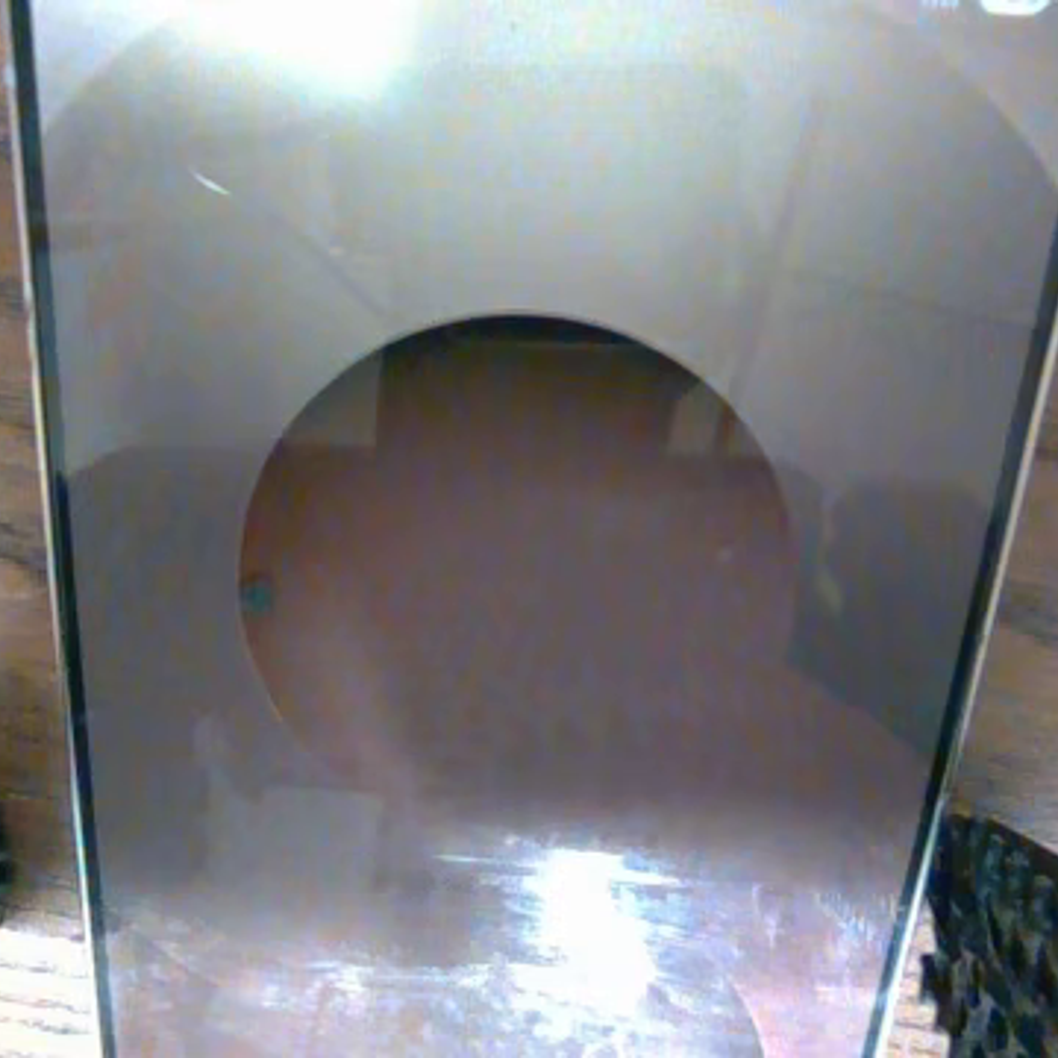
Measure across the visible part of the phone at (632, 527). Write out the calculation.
Real size ≈ 8.3 cm
Endpoints: (48, 527), (1009, 527)
Size in the image = 1009 − 48 = 961 px
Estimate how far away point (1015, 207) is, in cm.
7.1
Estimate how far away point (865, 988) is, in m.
0.092
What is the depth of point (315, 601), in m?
0.080
